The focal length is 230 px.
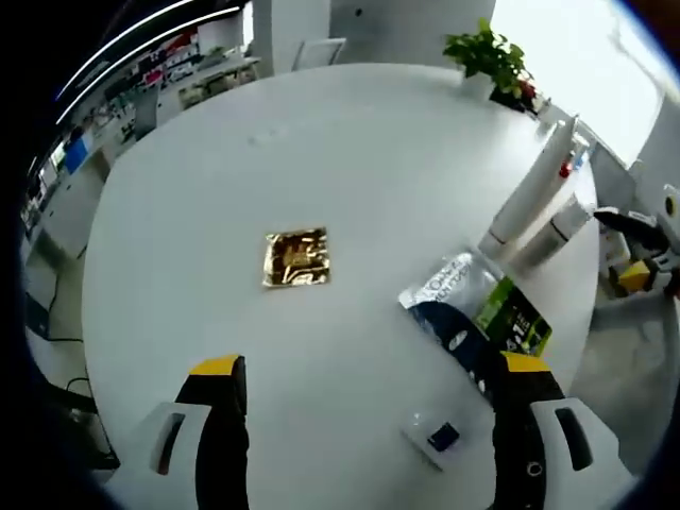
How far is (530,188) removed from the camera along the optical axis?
0.467 ft

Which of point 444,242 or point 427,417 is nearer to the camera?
point 427,417

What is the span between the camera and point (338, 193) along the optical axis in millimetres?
259

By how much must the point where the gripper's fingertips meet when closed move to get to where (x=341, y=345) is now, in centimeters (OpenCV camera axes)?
(-1.4, 1.8, 4.9)

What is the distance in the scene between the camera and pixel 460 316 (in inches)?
7.42

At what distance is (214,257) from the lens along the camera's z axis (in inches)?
7.99

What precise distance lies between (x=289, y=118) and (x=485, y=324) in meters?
0.474

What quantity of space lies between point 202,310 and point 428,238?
245mm

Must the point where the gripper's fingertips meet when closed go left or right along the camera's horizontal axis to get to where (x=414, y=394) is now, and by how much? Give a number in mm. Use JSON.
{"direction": "right", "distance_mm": 45}

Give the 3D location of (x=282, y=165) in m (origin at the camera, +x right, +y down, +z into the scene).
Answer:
(-0.114, -0.136, 0.285)

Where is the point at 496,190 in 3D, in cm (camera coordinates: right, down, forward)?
(21.3, -11.2, 30.0)

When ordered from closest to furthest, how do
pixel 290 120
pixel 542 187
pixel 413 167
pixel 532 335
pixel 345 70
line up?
1. pixel 542 187
2. pixel 532 335
3. pixel 413 167
4. pixel 290 120
5. pixel 345 70

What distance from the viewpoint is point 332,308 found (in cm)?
18.9

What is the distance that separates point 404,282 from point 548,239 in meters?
0.156

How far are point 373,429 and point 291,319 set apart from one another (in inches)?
4.51

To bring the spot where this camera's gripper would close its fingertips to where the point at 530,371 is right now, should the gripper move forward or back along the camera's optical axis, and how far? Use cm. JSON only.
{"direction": "back", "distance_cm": 5.9}

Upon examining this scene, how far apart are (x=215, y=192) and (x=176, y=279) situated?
0.134 meters

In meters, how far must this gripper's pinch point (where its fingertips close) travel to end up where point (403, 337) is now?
0.068

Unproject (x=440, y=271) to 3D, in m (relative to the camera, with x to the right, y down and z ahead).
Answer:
(0.077, 0.010, 0.214)

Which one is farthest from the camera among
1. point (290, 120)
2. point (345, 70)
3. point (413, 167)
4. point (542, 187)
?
point (345, 70)

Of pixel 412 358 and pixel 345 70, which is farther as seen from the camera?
pixel 345 70

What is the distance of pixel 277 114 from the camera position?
0.384m

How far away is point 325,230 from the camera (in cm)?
23.1

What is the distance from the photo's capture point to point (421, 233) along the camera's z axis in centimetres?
23.8

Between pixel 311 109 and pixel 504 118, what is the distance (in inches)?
26.06

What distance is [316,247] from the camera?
21.9 centimetres

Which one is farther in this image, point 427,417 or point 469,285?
point 469,285
